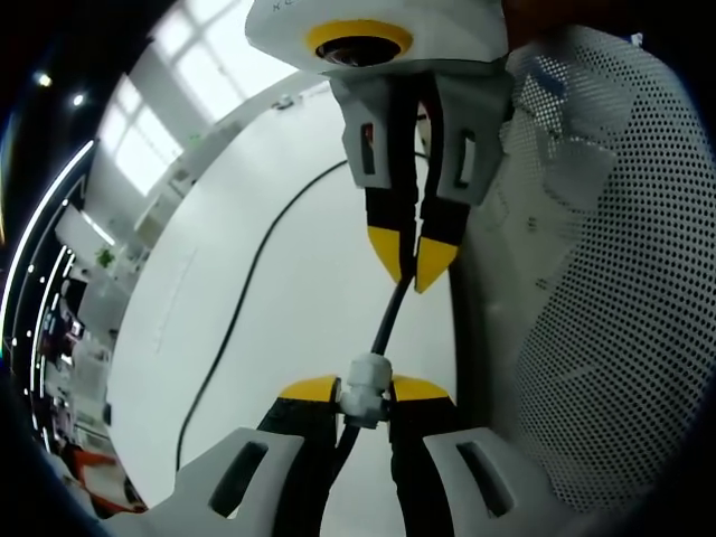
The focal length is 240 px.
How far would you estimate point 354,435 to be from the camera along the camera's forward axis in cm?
8.4

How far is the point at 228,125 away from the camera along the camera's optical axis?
1871 mm

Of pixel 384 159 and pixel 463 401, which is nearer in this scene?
pixel 384 159

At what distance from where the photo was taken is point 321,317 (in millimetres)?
256

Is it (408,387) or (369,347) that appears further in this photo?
(369,347)

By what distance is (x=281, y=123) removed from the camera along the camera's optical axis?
0.891 m

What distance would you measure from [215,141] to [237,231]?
4.532 feet

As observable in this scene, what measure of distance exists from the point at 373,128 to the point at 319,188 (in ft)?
1.102

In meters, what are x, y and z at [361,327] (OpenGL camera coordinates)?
(0.001, -0.057, -0.232)

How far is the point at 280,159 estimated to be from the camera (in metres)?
0.583

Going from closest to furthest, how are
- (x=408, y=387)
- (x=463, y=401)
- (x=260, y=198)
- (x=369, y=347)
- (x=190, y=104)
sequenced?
(x=408, y=387)
(x=463, y=401)
(x=369, y=347)
(x=260, y=198)
(x=190, y=104)

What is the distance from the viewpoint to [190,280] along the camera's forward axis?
1.422ft

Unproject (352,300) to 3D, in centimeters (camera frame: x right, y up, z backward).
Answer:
(-0.8, -3.2, -25.3)

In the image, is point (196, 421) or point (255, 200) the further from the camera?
point (255, 200)

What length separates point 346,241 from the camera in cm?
30.6

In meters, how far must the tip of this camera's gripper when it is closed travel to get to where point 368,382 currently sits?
0.029

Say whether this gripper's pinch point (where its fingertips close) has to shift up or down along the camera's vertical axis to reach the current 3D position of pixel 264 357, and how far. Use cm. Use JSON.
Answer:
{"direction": "down", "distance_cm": 4.7}

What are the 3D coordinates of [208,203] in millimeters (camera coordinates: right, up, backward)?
(-520, 230, -666)

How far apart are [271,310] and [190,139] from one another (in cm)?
289.2

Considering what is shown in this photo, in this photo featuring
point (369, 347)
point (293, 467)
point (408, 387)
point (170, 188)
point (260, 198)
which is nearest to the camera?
point (293, 467)

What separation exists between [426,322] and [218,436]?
11.86 inches

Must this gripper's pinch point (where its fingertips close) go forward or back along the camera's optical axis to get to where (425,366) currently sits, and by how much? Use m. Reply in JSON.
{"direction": "forward", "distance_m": 0.073}

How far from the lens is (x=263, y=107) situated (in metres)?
1.793

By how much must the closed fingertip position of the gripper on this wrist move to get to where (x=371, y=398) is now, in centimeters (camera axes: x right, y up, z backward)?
(0.1, 0.6, 2.9)

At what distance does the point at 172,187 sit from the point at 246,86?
1.737m

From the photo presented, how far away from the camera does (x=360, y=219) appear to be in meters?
0.316

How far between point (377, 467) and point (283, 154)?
711 millimetres
